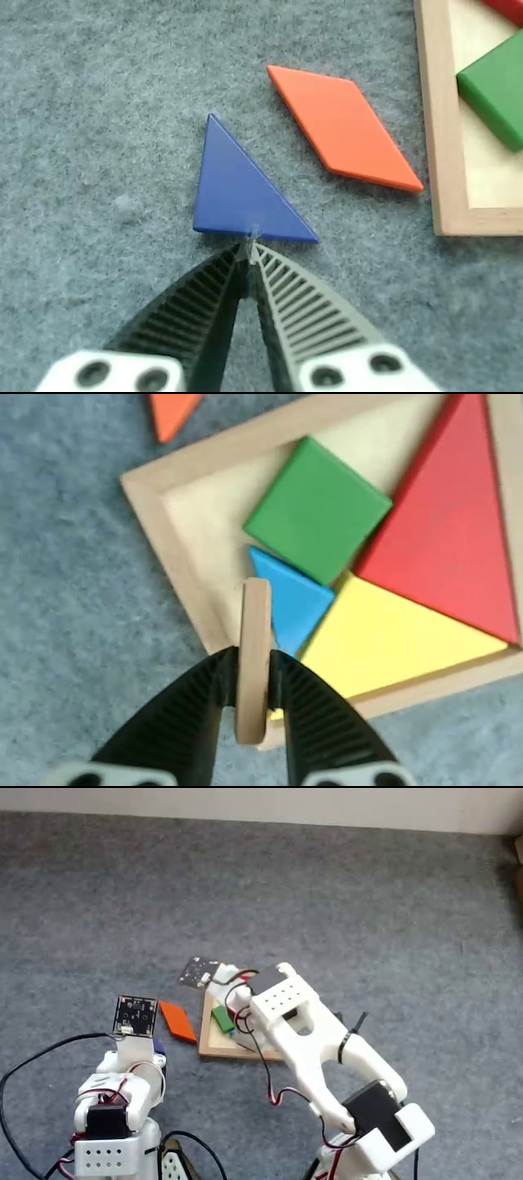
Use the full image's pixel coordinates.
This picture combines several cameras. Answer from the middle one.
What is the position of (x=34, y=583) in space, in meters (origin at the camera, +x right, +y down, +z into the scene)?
(-0.086, -0.003, 0.134)

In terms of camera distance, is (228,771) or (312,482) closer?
(312,482)

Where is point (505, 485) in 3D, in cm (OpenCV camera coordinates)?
(7.4, -3.3, 11.6)

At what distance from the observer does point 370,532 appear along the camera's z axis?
0.413 feet

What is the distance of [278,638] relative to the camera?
13.4cm

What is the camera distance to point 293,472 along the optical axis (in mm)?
113

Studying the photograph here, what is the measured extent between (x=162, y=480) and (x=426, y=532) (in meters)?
0.086

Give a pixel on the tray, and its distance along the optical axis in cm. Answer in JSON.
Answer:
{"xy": [175, 578], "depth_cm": 12.6}

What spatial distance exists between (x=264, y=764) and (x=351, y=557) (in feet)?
0.338

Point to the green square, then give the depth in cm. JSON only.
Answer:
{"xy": [318, 508], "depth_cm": 11.7}

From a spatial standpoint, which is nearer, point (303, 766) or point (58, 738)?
point (303, 766)

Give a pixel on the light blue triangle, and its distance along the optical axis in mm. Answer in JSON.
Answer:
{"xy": [295, 600], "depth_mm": 129}

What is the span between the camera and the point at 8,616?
139mm

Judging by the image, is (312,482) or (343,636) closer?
(312,482)

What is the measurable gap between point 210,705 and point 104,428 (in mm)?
91

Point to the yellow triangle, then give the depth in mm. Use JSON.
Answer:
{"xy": [393, 636], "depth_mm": 135}

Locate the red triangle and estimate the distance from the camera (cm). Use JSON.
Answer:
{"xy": [446, 529], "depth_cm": 12.1}

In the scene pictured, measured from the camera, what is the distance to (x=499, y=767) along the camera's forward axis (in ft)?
0.561

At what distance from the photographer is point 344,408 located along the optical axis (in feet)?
0.355

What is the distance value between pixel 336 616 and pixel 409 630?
28 millimetres

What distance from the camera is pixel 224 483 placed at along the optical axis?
0.394ft

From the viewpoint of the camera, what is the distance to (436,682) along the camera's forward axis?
14.3 centimetres
